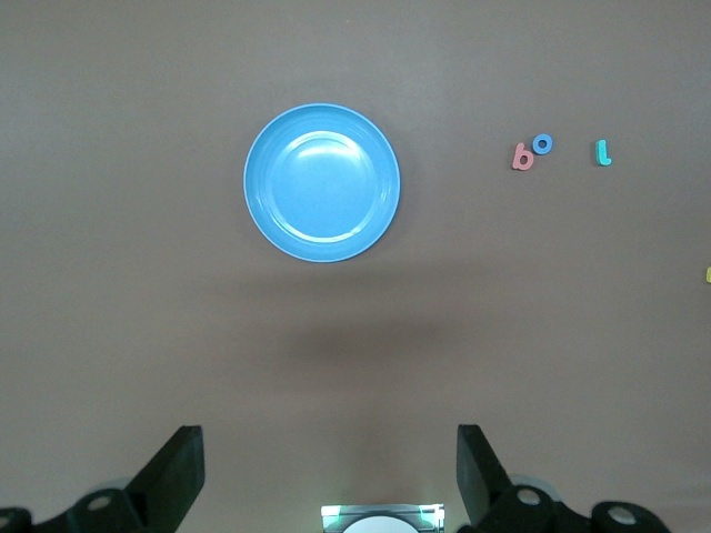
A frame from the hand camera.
**Question:** Depth reading at the blue plate (cm)? Format: JSON
**Answer:** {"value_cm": 56.1}

**Question:** What's the z-distance of the spot at (216, 481) from the camera (cm)? Format: JSON
**Answer:** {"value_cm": 67.1}

